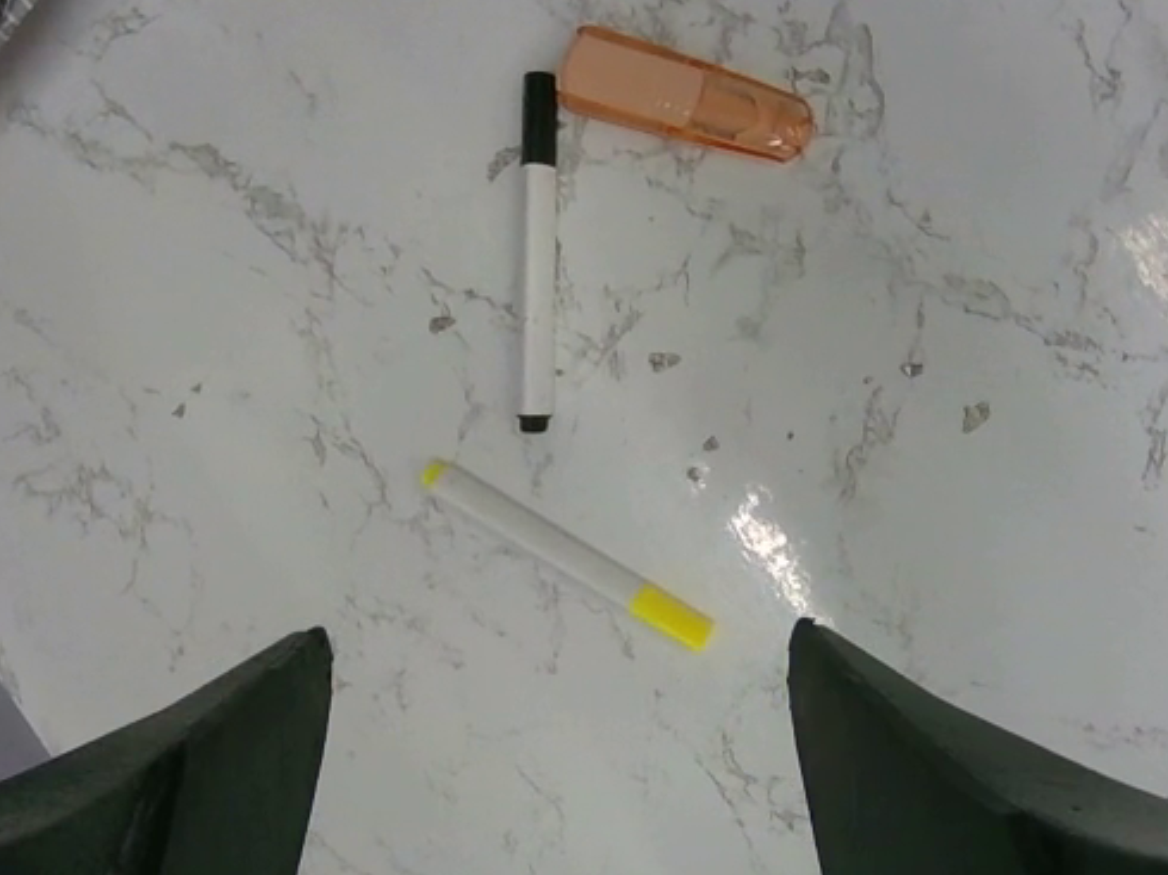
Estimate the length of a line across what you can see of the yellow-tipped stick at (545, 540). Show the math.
Real span ≈ 12.3 cm
Endpoints: (426, 468), (709, 640)
Span in the image = √((709 - 426)² + (640 - 468)²) = 331 px
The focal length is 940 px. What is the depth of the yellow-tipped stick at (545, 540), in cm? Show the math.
Depth = focal length · real span / span in the image = 940 · 12.3 / 331 = 34.9 cm
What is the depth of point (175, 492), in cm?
39.9
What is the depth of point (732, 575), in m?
0.333
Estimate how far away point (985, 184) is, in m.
0.289
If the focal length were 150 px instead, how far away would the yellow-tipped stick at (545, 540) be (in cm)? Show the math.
Depth = focal length · real span / span in the image = 150 · 12.3 / 331 = 5.6 cm
